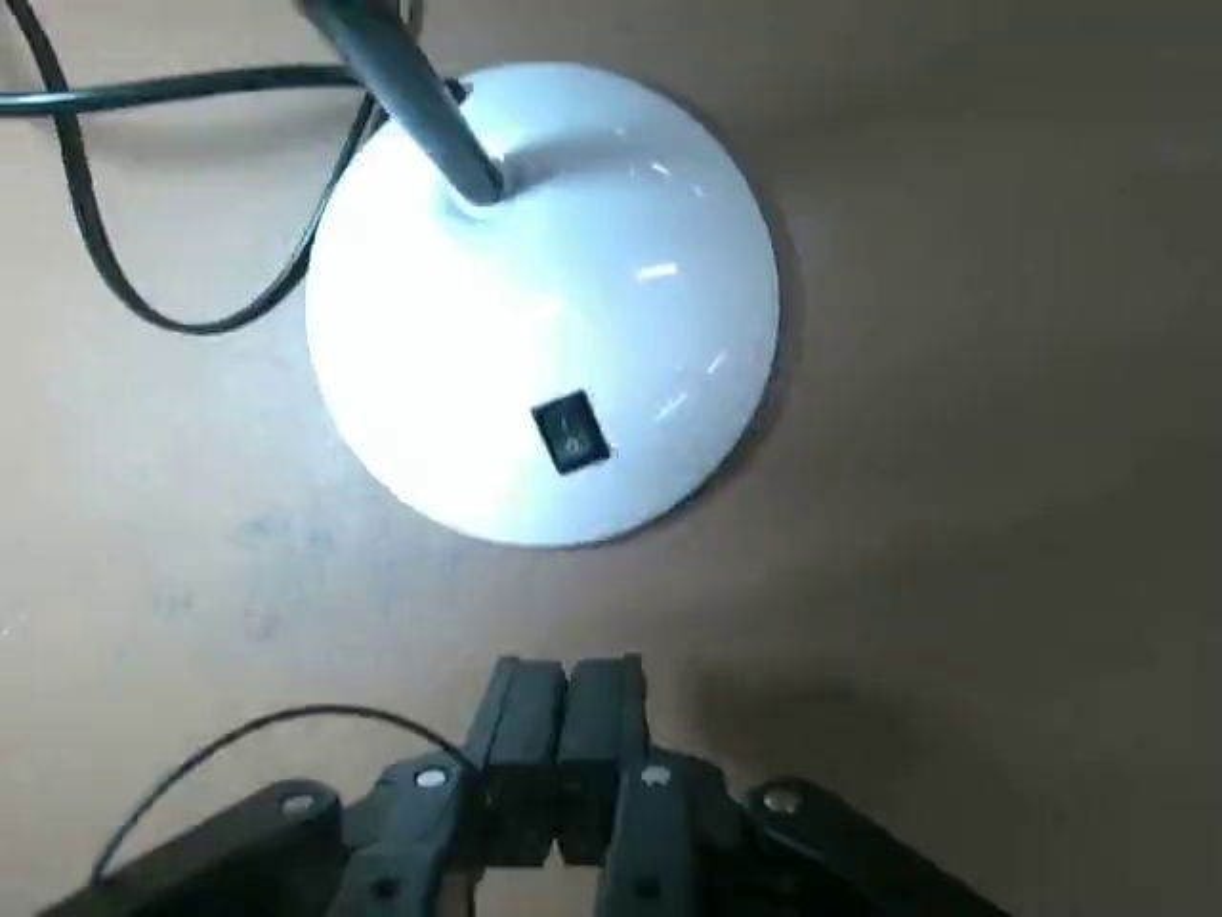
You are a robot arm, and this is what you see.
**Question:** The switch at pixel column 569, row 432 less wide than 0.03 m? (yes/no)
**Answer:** yes

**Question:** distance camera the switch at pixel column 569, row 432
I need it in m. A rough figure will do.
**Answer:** about 0.20 m

